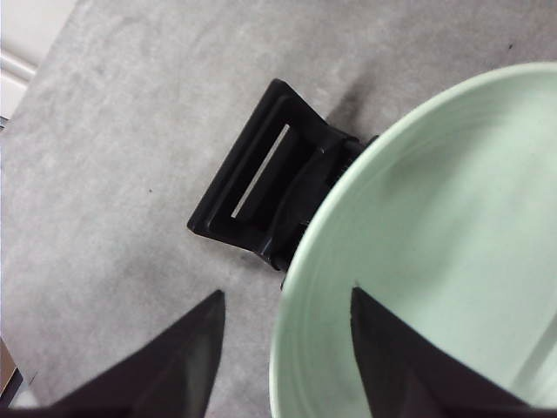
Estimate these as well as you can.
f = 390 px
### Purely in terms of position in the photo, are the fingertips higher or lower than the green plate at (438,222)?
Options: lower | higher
lower

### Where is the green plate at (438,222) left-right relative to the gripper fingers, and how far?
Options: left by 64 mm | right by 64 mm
right by 64 mm

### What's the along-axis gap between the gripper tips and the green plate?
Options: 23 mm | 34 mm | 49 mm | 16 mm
49 mm

